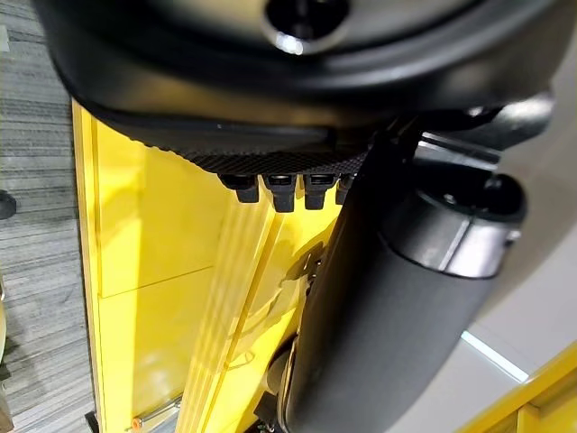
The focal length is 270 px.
The spot at pixel (x=239, y=152) appears at a camera distance of 70 mm.
In the real scene, the spot at pixel (x=236, y=177) and the spot at pixel (x=270, y=317) are separated by 220 mm, point to point.
In camera coordinates, the spot at pixel (x=298, y=416) has a depth of 91 mm.
